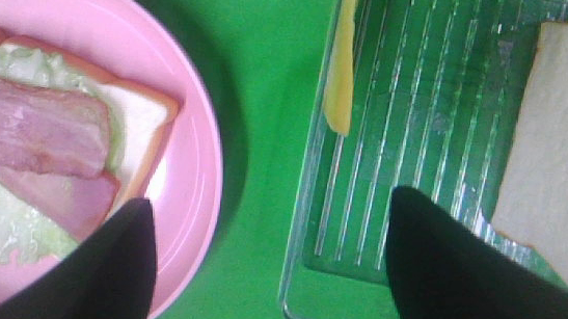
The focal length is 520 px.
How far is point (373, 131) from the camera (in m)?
0.283
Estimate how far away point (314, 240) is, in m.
0.292
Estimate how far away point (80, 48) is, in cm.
29.3
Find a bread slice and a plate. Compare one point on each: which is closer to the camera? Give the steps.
Bread slice: pixel (545, 208), depth ≈ 23.1 cm
Plate: pixel (56, 4), depth ≈ 28.9 cm
Comparison: 23.1 < 28.9
Answer: bread slice
